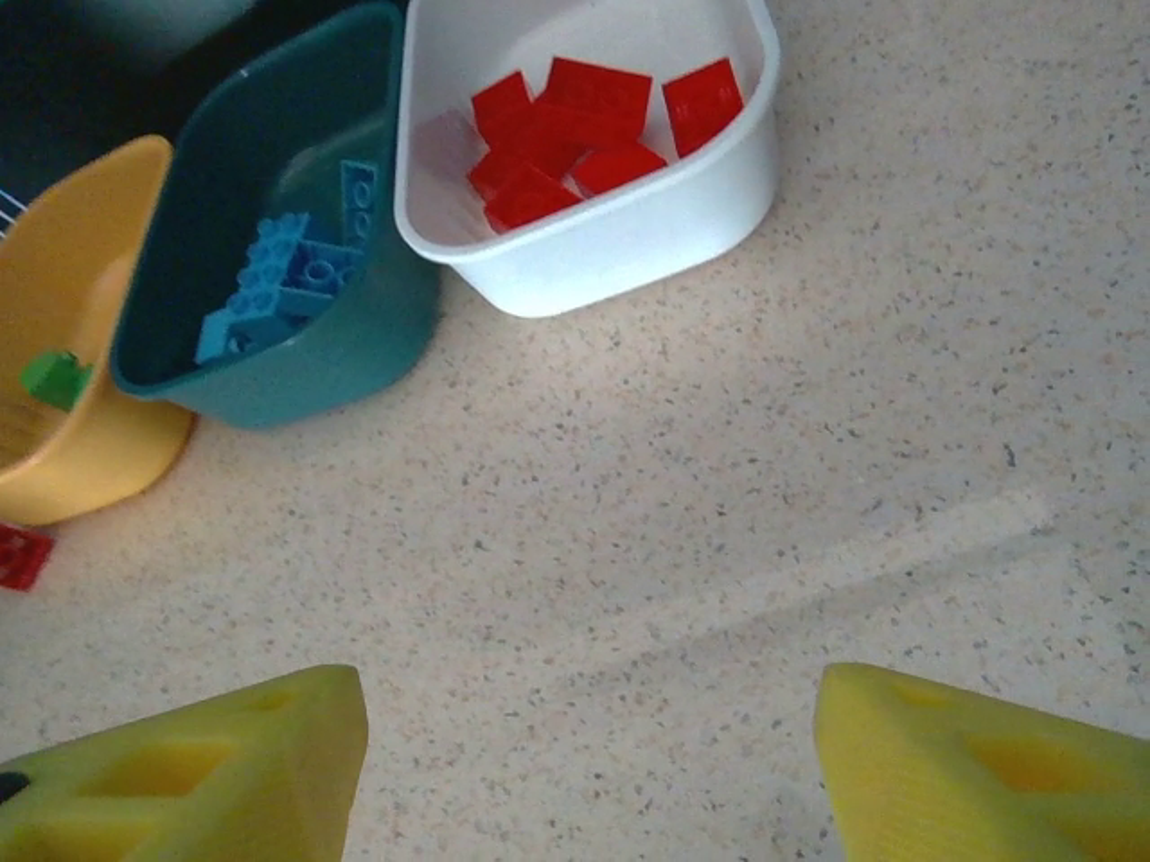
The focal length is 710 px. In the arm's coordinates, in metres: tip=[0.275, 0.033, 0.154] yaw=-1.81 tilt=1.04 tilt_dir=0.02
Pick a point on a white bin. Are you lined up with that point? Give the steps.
White bin: at (672, 219)
Going straight down, the gripper lands at: (784, 777)
Error right in the picture ≈ -0.004 m
Error up in the picture ≈ 0.185 m
Picture right, in the arm's axes = (cos(yaw), sin(yaw)) = (cos(-1.81), sin(-1.81)) = (-0.237, -0.972)
Picture up, in the arm's axes = (-sin(yaw), cos(yaw)) = (0.972, -0.237)
Move = error right × picture right + error up × picture up = -0.004 × (-0.237, -0.972) + 0.185 × (0.972, -0.237) = (0.181, -0.040) m
Goal = tip + move = (0.275, 0.033) + (0.181, -0.040) = (0.456, -0.007) m
Length of the move = √(0.181² + (-0.040)²) = 0.185 m
Lined up (within 0.02 m)? 0.185 ≥ 0.02, so no
